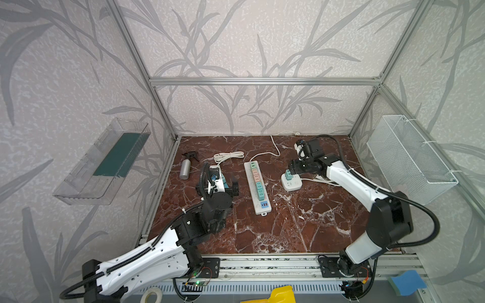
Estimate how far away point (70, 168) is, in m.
0.58
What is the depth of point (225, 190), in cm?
60.5
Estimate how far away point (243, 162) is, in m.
1.08
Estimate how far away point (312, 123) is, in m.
1.24
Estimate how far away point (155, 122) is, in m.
1.08
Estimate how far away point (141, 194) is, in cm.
93.9
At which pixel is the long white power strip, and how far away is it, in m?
(262, 207), 0.897 m
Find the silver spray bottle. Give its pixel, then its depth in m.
(184, 172), 1.024 m
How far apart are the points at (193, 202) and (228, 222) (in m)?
0.21
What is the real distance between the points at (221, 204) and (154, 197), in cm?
70.8
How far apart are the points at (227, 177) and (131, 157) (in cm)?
48.8
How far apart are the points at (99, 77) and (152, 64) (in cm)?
28.1
